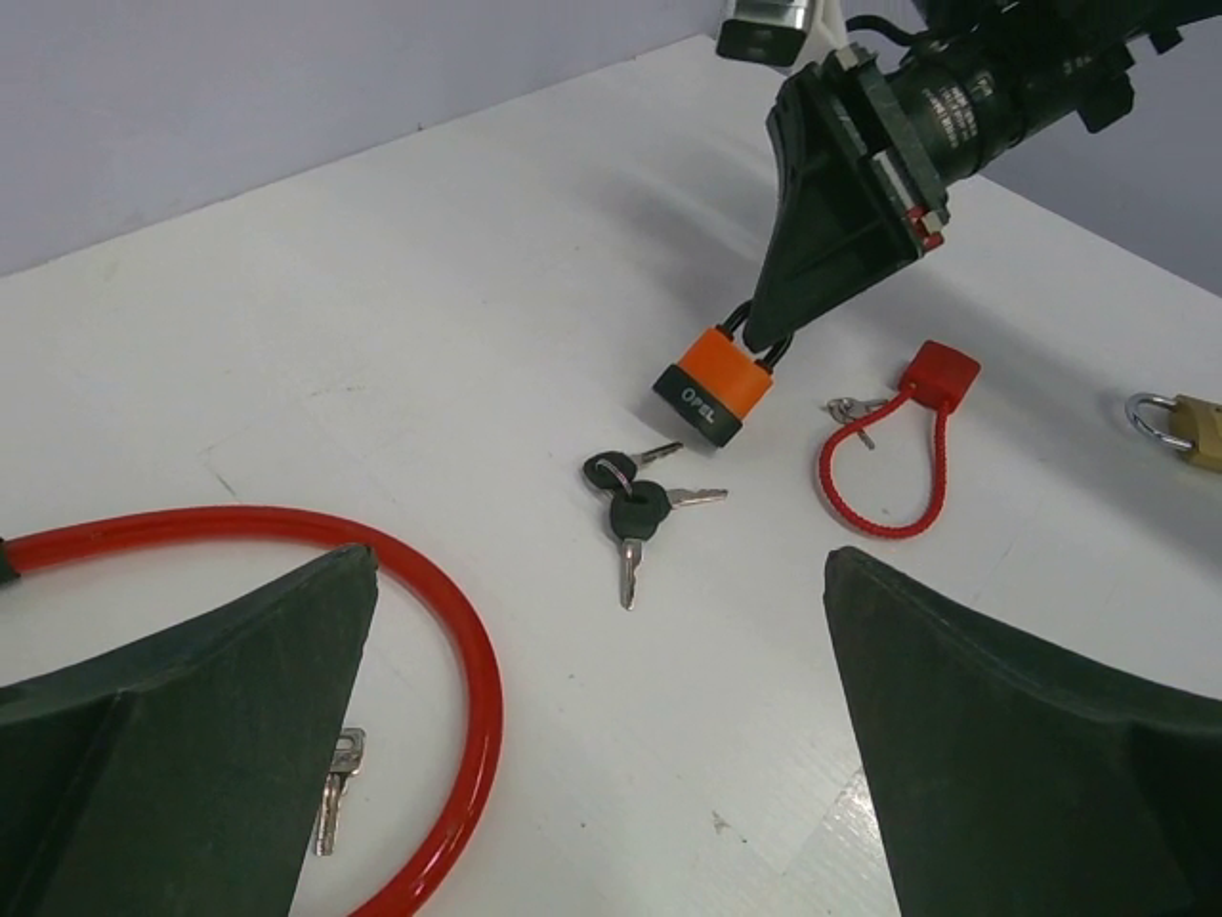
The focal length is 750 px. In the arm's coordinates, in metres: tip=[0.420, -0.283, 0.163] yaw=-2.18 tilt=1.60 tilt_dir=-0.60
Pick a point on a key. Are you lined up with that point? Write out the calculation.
Key: pixel (600, 476)
Where the gripper would land if lowered vertically: (543, 800)
Error right in the picture ≈ 0.016 m
Error up in the picture ≈ 0.139 m
Picture right, in the arm's axes = (cos(yaw), sin(yaw)) = (cos(-2.18), sin(-2.18)) = (-0.572, -0.820)
Picture up, in the arm's axes = (-sin(yaw), cos(yaw)) = (0.820, -0.572)
Move = error right × picture right + error up × picture up = 0.016 × (-0.572, -0.820) + 0.139 × (0.820, -0.572) = (0.105, -0.093) m
Target = tip + move = (0.420, -0.283) + (0.105, -0.093) = (0.525, -0.376) m
Distance to move = √(0.105² + (-0.093)²) = 0.140 m
Lined up (within 0.02 m)? 0.140 ≥ 0.02, so no
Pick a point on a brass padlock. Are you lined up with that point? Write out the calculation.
Brass padlock: pixel (1194, 438)
Where the gripper would land if lowered vertically: (543, 800)
Error right in the picture ≈ 0.345 m
Error up in the picture ≈ 0.196 m
Picture right, in the arm's axes = (cos(yaw), sin(yaw)) = (cos(-2.18), sin(-2.18)) = (-0.572, -0.820)
Picture up, in the arm's axes = (-sin(yaw), cos(yaw)) = (0.820, -0.572)
Move = error right × picture right + error up × picture up = 0.345 × (-0.572, -0.820) + 0.196 × (0.820, -0.572) = (-0.037, -0.395) m
Target = tip + move = (0.420, -0.283) + (-0.037, -0.395) = (0.383, -0.678) m
Distance to move = √((-0.037)² + (-0.395)²) = 0.397 m
Lined up (within 0.02 m)? 0.397 ≥ 0.02, so no
